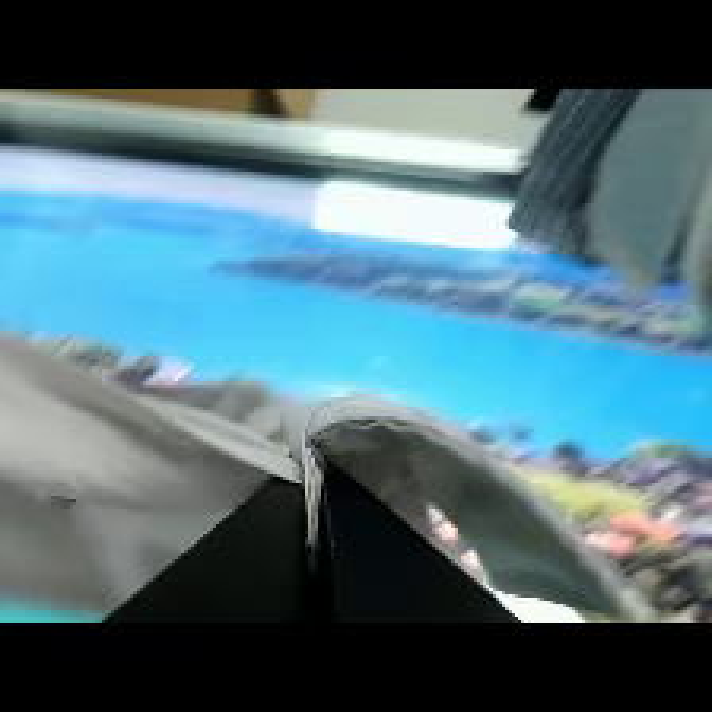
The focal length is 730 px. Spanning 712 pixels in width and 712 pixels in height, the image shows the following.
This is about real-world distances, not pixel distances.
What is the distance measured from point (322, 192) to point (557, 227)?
0.320 metres

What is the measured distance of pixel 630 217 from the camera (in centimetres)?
71.0

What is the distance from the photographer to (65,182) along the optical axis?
0.983 meters

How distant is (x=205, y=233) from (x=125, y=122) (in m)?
0.260

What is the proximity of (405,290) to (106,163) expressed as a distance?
18.16 inches

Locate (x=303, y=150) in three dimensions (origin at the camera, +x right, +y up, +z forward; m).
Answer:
(-0.007, 0.341, 1.019)

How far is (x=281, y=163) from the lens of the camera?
1016mm

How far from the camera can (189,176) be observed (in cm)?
99.8

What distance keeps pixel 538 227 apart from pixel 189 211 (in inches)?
17.27

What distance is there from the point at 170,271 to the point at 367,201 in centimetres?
28.2

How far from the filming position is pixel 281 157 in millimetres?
1021

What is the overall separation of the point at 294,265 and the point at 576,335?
34.3 centimetres

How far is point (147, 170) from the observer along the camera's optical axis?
100.5 centimetres

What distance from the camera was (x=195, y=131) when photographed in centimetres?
105.1

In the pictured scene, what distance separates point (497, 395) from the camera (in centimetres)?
78.0

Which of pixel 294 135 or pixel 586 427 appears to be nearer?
pixel 586 427

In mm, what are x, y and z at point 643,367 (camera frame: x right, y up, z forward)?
(368, 31, 804)

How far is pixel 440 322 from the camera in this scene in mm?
844

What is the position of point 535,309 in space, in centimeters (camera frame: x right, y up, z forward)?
(26.6, 10.0, 85.5)
